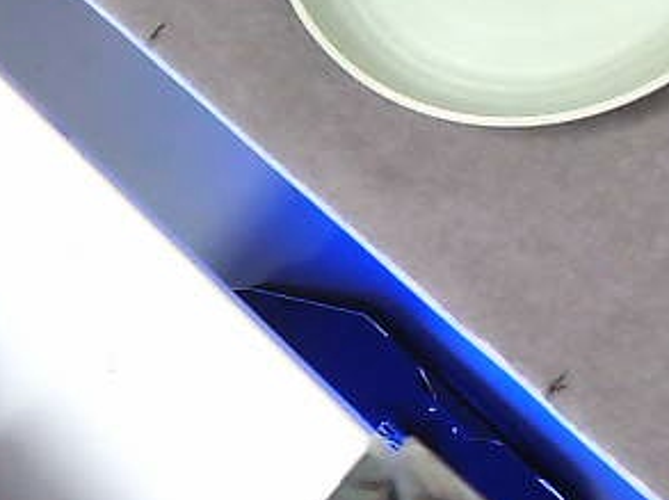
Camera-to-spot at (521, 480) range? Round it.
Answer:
about 100 cm
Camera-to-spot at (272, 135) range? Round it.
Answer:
about 41 cm
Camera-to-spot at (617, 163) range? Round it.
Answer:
about 37 cm
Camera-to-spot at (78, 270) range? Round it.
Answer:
about 42 cm
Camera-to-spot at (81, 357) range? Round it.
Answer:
about 41 cm
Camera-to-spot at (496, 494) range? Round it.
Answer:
about 99 cm
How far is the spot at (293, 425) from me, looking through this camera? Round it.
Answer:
about 39 cm
